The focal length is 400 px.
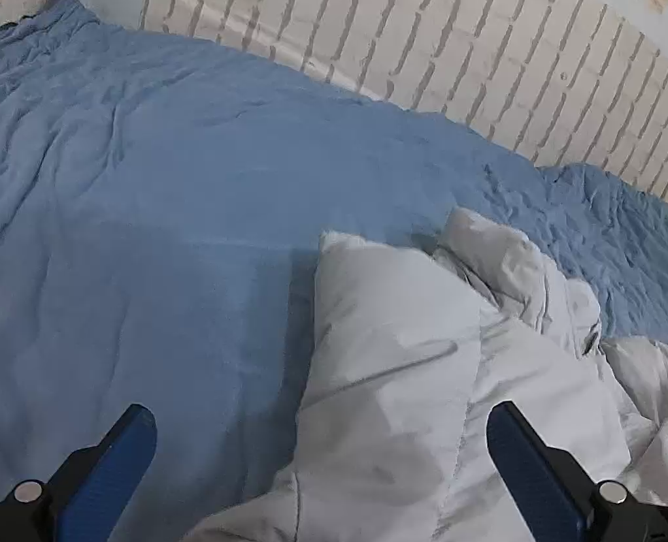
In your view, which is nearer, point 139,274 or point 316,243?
point 139,274

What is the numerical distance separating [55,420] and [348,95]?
2.990ft

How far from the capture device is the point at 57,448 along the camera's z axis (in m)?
0.171

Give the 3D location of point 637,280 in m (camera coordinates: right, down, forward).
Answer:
(0.653, 0.007, 0.685)

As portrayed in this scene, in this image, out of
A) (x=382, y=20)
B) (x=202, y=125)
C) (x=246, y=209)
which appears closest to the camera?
(x=246, y=209)

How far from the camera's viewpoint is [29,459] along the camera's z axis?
15.6 cm

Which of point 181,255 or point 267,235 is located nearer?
point 181,255

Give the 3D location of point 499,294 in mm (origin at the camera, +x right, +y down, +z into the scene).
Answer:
(149, 19, 341)

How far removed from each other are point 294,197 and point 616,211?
96.8 cm

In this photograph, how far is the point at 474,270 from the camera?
14.38 inches

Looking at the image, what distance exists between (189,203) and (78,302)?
0.555 feet

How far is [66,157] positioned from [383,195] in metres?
0.407

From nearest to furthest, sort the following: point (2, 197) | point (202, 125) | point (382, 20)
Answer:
point (2, 197) < point (202, 125) < point (382, 20)

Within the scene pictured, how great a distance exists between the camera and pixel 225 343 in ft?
0.903

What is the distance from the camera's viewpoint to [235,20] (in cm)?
92.0

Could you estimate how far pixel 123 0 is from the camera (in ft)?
2.759

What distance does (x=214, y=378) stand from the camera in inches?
9.84

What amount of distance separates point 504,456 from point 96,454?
103 millimetres

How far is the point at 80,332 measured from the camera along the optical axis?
229 mm

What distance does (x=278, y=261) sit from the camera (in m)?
0.364

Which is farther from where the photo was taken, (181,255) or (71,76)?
(71,76)

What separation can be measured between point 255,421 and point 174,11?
112.5cm

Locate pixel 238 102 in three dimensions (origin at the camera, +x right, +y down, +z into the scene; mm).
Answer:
(-165, -298, 651)
